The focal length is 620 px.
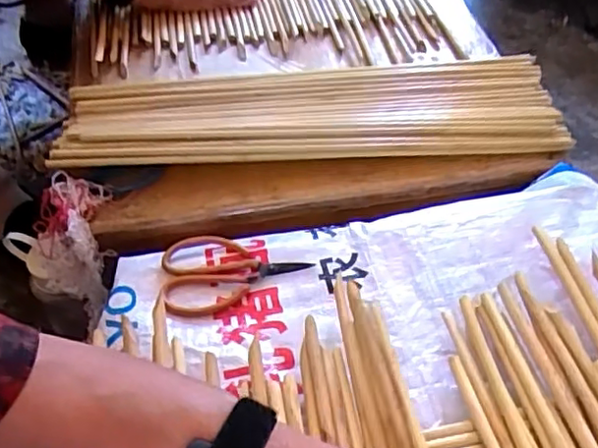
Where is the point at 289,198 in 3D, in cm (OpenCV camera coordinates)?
(-0.9, -2.6, 64.1)

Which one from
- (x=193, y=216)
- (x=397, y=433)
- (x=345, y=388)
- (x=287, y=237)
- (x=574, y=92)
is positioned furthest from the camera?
(x=574, y=92)

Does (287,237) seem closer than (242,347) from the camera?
No

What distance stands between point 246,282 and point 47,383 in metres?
0.252

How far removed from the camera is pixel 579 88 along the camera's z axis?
109.8cm

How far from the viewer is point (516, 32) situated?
1176mm

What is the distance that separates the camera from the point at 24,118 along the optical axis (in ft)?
3.602

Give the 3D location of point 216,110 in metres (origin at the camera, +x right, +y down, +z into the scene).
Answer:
(-0.091, -0.126, 0.700)

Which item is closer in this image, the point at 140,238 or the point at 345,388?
the point at 345,388

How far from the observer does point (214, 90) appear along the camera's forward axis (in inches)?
28.05

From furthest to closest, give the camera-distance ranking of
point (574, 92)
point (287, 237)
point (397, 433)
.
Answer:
point (574, 92)
point (287, 237)
point (397, 433)

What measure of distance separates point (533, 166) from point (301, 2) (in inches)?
16.38

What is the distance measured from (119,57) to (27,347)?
2.008 feet

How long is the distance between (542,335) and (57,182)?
45.7 centimetres

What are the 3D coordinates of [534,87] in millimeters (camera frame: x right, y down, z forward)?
(277, -160, 718)

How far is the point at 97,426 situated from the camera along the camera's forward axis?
0.269 metres

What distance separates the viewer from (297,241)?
0.544m

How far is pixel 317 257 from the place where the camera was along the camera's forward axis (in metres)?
0.523

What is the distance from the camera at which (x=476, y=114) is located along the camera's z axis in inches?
26.90

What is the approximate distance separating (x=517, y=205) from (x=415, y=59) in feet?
0.940

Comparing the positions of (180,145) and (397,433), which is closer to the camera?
(397,433)

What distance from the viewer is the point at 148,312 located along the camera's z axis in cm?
49.8

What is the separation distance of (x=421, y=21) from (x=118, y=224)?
48.5 centimetres
